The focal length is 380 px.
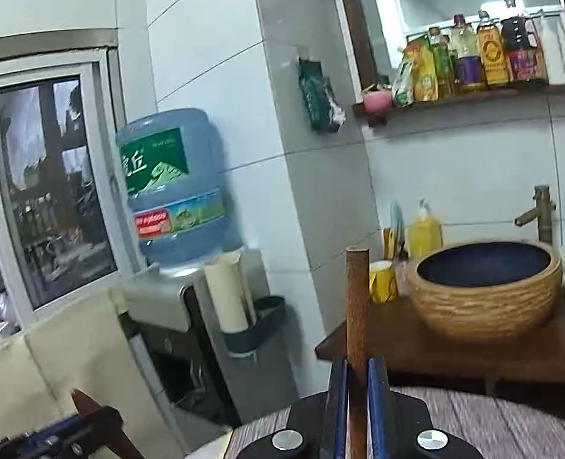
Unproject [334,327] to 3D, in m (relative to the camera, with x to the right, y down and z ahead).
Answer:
(0.135, 0.261, 0.977)

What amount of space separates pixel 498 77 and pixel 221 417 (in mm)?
1157

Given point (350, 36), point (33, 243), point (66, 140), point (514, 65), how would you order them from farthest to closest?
1. point (350, 36)
2. point (66, 140)
3. point (33, 243)
4. point (514, 65)

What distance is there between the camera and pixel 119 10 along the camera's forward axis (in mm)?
1027

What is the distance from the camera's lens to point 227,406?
0.891 meters

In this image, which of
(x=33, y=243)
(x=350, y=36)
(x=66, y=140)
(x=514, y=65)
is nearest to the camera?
(x=514, y=65)

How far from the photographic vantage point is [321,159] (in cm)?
98.8

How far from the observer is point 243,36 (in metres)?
0.867

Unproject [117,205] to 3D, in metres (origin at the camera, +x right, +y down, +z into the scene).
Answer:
(-0.506, -0.082, 1.071)

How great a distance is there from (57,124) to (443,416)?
1211 millimetres

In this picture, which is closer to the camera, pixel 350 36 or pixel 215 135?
pixel 215 135

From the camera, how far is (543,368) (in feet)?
1.766

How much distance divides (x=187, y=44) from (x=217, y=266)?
67.4 cm

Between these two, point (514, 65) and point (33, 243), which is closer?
point (514, 65)

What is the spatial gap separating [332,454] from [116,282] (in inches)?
43.81

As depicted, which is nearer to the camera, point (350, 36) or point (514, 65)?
point (514, 65)

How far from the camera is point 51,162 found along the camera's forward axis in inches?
37.00

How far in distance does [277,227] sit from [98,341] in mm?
605

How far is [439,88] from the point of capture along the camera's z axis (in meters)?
0.890

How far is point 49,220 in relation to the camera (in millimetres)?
933

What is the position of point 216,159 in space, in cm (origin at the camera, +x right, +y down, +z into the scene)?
(-17.8, -18.3, 97.2)

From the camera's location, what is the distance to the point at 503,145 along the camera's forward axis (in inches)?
34.94

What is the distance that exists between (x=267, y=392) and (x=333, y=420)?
0.988m
